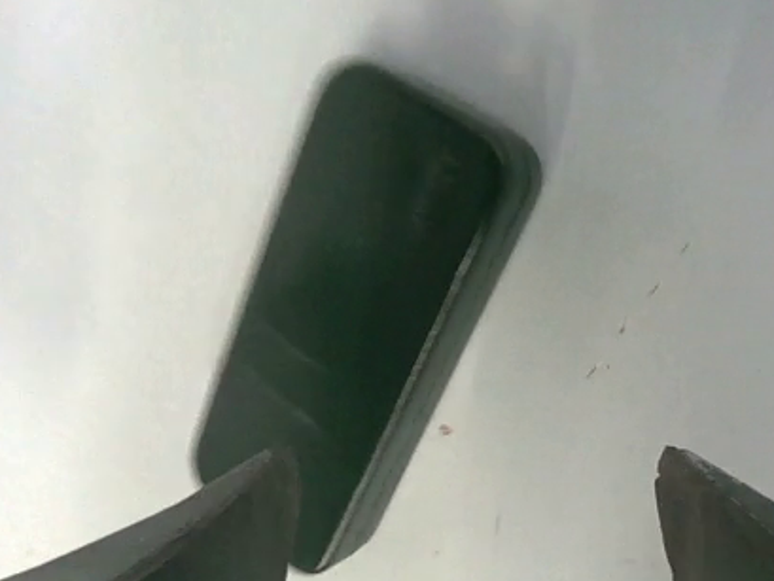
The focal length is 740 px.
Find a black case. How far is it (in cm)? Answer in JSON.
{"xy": [411, 192], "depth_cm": 20.7}
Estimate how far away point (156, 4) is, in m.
0.268
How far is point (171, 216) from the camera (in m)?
0.286
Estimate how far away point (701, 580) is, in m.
0.120
